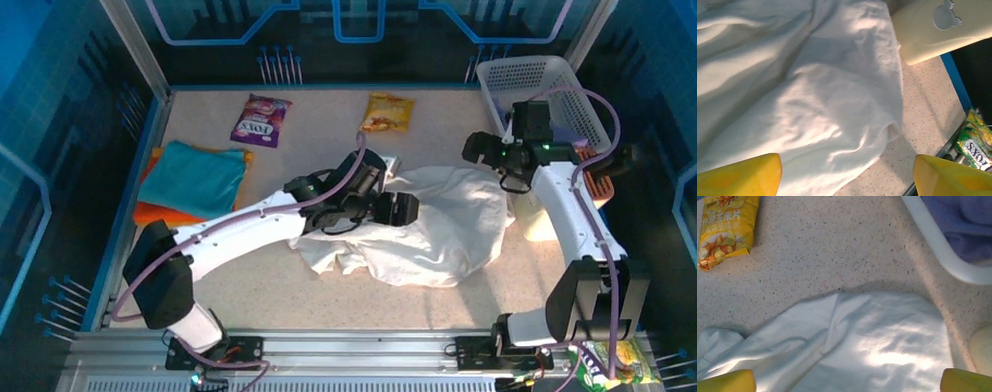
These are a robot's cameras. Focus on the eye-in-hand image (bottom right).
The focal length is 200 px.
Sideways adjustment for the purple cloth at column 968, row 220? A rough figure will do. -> 12 cm right
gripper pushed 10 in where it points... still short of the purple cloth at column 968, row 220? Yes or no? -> No
